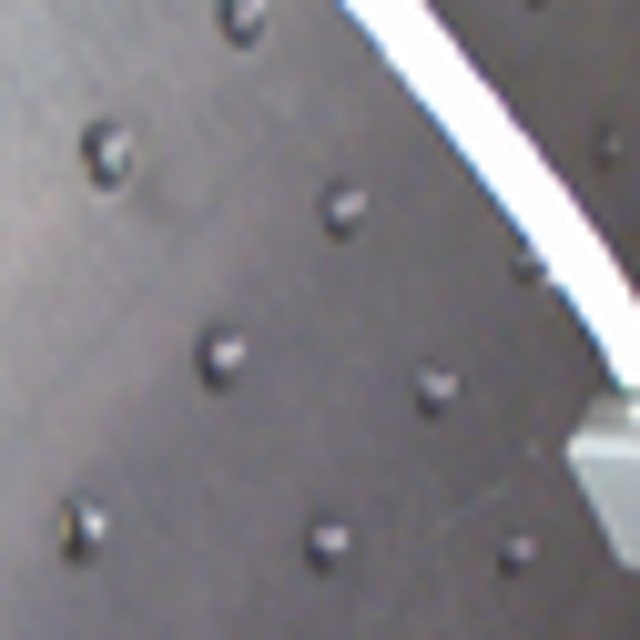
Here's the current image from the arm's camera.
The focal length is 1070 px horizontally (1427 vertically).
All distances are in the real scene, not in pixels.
The distance separating pixel x=462, y=482 and pixel x=147, y=634 is roughly 0.05 metres.
The distance from the camera to pixel x=411, y=218 is 0.15 metres.
The estimated depth of pixel x=147, y=634 from the camera is 0.13 metres.
The distance from the camera to pixel x=147, y=563 comes out to 0.13 metres.
Of pixel x=462, y=482 and pixel x=147, y=523, the one nearer the lens is pixel x=147, y=523.
